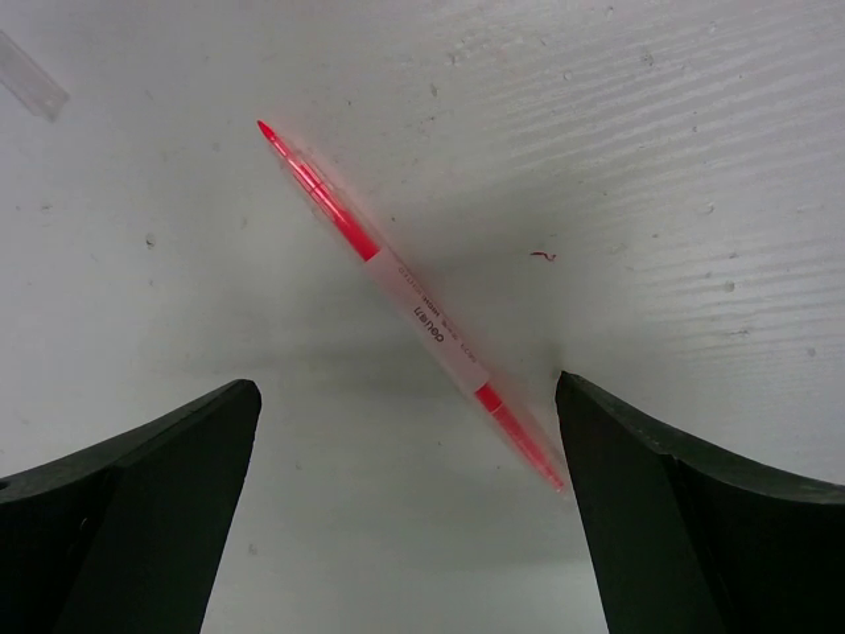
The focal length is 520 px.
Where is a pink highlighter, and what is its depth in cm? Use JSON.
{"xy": [394, 278], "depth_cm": 15.1}
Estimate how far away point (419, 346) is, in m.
0.158
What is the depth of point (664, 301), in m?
0.141
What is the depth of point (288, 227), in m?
0.150
